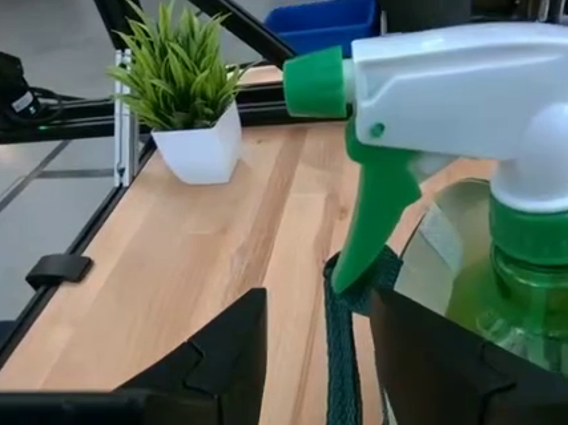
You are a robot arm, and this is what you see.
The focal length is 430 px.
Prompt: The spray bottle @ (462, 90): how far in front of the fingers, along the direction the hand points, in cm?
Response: 0.7 cm.

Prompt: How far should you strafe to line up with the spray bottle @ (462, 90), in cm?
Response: Right by 3.2 cm.

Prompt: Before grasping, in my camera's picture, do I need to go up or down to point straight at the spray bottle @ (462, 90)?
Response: Up.

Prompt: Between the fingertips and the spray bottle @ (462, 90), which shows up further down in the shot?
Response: The fingertips.

